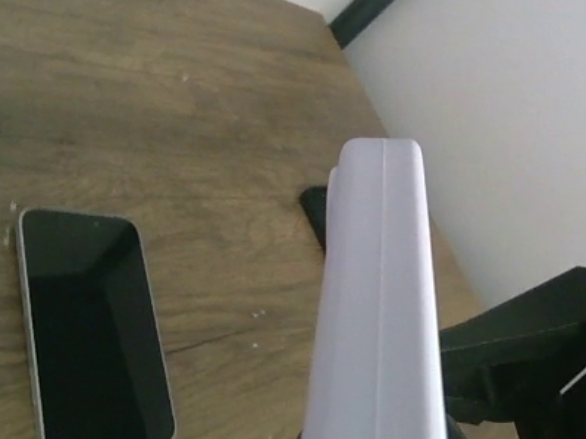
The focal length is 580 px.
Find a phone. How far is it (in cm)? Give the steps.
Location: (102, 400)
Opposite edges: (28, 341), (155, 319)
Size in the image = √((155 − 28)² + (341 − 319)²) = 129 px
True size ≈ 7.1 cm
Depth = focal length × true size ÷ size in the image = 580 × 7.1 ÷ 129 = 31.9 cm
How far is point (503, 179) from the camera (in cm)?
72.8
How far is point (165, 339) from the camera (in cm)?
35.8
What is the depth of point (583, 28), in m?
0.667
